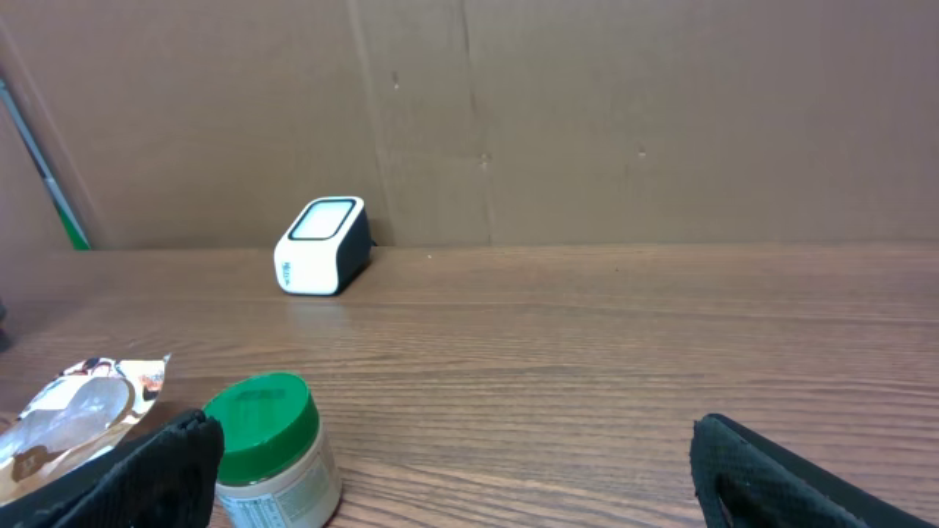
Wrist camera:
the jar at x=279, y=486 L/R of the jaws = left
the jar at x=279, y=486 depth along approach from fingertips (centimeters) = 11.3
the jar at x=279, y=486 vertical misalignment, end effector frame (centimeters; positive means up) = -14.9
